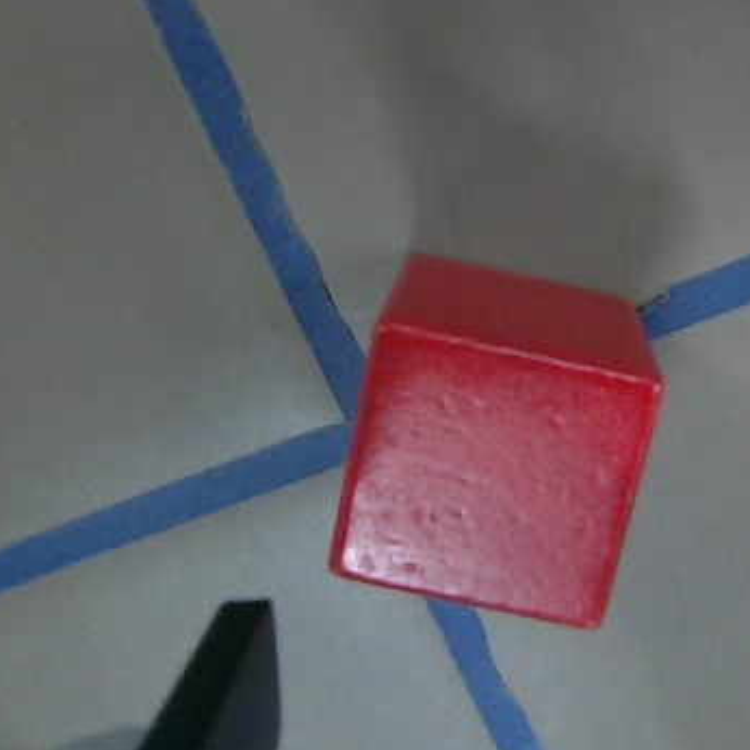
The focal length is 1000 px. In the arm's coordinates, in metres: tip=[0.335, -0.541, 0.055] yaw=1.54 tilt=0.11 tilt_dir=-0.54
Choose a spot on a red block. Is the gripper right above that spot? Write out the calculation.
Red block: at (512, 384)
Going straight down, the gripper lands at: (575, 573)
Gap right in the picture ≈ -0.010 m
Gap up in the picture ≈ 0.035 m
Picture right, in the arm's axes = (cos(yaw), sin(yaw)) = (cos(1.54), sin(1.54)) = (0.031, 1.000)
Picture up, in the arm's axes = (-sin(yaw), cos(yaw)) = (-1.000, 0.031)
Move = gap right × picture right + gap up × picture up = -0.010 × (0.031, 1.000) + 0.035 × (-1.000, 0.031) = (-0.035, -0.009) m
Goal = tip + move = (0.335, -0.541) + (-0.035, -0.009) = (0.300, -0.550) m
Distance to move = √((-0.035)² + (-0.009)²) = 0.036 m
Lined up (within 0.02 m)? 0.036 ≥ 0.02, so no
